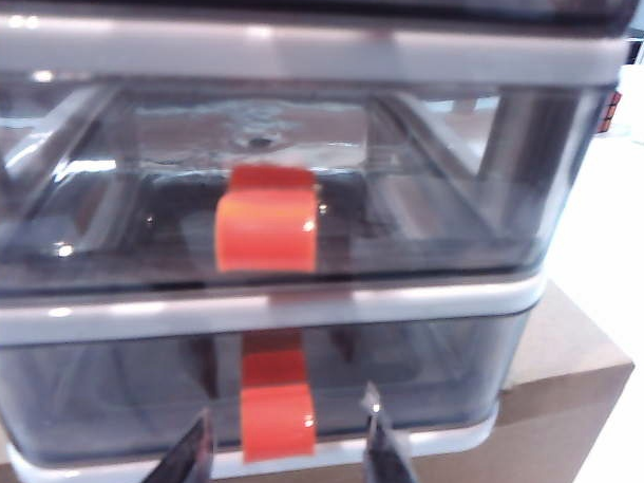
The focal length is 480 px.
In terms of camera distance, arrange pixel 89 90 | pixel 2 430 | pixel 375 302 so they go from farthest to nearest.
pixel 2 430
pixel 375 302
pixel 89 90

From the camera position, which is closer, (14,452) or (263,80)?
(263,80)

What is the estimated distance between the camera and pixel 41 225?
0.091 metres

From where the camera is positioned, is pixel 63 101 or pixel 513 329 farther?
pixel 513 329

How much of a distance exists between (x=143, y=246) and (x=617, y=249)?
419mm

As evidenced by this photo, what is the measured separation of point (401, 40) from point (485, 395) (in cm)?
9.8

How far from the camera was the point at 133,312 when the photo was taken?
0.312 ft

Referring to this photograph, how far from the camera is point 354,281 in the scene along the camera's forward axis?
0.102 meters

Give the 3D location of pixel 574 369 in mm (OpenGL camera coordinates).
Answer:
(84, -43, -158)

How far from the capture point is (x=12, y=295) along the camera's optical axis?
0.093 metres

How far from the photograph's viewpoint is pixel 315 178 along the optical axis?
0.292 feet

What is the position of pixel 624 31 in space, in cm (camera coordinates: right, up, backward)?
(5.3, 3.7, -8.3)

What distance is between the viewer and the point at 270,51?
7.6 centimetres

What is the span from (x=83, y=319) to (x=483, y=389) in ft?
0.327

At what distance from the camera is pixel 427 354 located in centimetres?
12.2

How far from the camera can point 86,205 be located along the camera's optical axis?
0.091m

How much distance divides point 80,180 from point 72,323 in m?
0.028

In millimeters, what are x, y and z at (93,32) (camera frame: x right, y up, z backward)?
(-34, 31, -72)

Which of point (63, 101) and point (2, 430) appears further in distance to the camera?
point (2, 430)

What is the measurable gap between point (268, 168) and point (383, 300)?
0.037 metres

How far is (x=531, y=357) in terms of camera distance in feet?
0.529

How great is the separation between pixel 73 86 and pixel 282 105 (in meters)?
0.033

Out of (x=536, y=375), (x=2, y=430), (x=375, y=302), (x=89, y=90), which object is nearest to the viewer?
(x=89, y=90)
